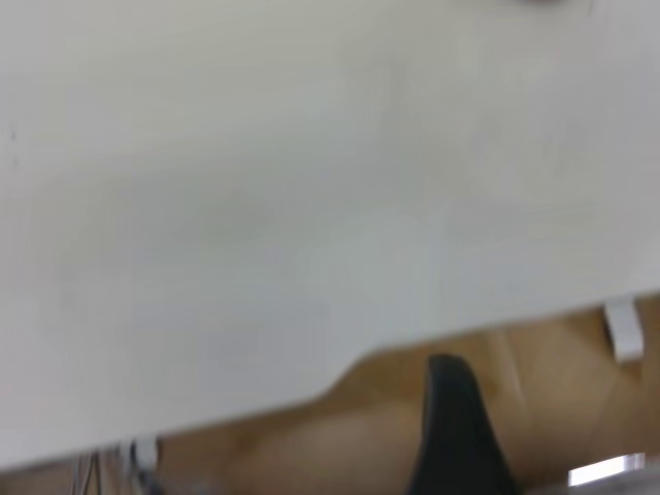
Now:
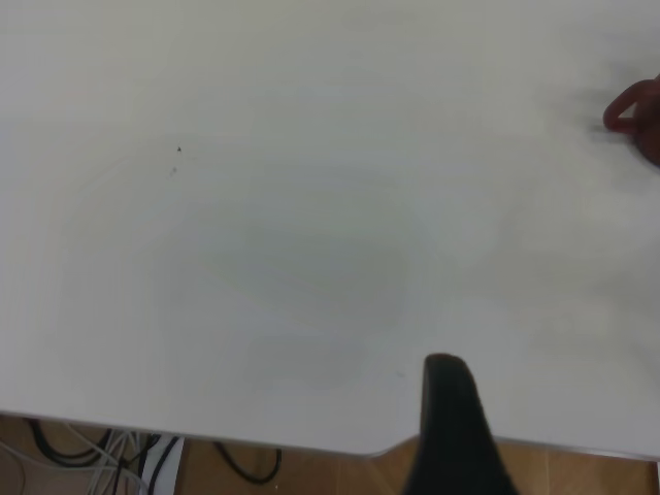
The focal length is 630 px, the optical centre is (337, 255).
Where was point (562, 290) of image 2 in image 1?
[457, 171]
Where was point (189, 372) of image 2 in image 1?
[108, 377]
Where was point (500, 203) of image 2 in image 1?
[375, 98]
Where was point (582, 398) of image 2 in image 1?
[501, 273]
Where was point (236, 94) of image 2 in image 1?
[55, 56]
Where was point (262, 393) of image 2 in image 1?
[191, 372]
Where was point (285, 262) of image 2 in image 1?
[171, 230]
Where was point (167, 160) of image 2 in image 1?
[3, 156]
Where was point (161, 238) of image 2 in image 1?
[27, 246]
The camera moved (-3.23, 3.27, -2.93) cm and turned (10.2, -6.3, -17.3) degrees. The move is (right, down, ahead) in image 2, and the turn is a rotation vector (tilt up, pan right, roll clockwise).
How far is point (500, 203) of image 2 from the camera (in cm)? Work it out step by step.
In image 1: (375, 98)
Lens distortion: small
With the camera's turn undone = (375, 98) rotated by (-10.2, 6.3, 17.3) degrees = (471, 239)
Disparity in y = 239 - 203 = 36 px
Pixels from centre = 239 - 255 = -16 px
Depth = (focal length * move down - pixels from centre * move ahead) / disparity = (630 * 3.27 - (-16) * (-2.93)) / 36 = (2060.1 - 46.88) / 36 = 2013.22 / 36 = 55.9 cm
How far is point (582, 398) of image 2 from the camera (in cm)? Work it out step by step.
In image 1: (501, 273)
Lens distortion: small
With the camera's turn undone = (501, 273) rotated by (-10.2, 6.3, 17.3) degrees = (551, 451)
Disparity in y = 451 - 398 = 53 px
Pixels from centre = 451 - 255 = 196 px
Depth = (focal length * move down - pixels from centre * move ahead) / disparity = (630 * 3.27 - 196 * (-2.93)) / 53 = (2060.1 - (-574.28)) / 53 = 2634.38 / 53 = 49.7 cm
